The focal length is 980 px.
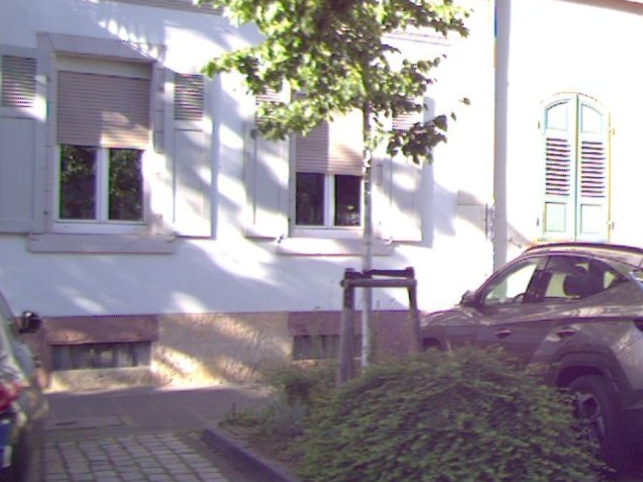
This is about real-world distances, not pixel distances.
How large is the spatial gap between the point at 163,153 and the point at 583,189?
615 centimetres

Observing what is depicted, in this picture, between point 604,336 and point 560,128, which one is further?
point 560,128

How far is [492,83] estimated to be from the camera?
13.3 meters

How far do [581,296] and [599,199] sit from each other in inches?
283

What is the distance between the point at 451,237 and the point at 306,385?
558 centimetres

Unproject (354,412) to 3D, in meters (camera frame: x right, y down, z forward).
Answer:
(0.23, 1.07, 6.44)

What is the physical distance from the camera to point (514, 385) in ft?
20.2

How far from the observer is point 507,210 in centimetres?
1331

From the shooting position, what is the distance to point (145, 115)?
11.9 m

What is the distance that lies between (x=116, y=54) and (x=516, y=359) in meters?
6.80

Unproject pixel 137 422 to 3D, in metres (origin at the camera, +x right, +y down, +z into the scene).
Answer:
(-1.58, 1.56, 9.28)

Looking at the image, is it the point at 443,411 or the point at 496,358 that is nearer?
the point at 443,411

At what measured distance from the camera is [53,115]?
11.7 meters

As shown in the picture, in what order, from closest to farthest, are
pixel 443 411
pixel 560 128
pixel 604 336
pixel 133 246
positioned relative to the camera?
pixel 443 411, pixel 604 336, pixel 133 246, pixel 560 128

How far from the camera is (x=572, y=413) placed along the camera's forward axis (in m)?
6.81

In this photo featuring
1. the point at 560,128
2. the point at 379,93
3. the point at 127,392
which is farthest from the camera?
the point at 560,128

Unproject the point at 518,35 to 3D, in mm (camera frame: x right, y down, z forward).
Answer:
(2737, -2766, 13385)

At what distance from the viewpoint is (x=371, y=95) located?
7159 mm

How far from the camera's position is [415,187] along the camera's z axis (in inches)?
503

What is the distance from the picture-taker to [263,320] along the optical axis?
40.0 ft

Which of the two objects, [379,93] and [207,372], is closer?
[379,93]

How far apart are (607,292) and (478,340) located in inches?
39.1

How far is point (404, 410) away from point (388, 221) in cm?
685
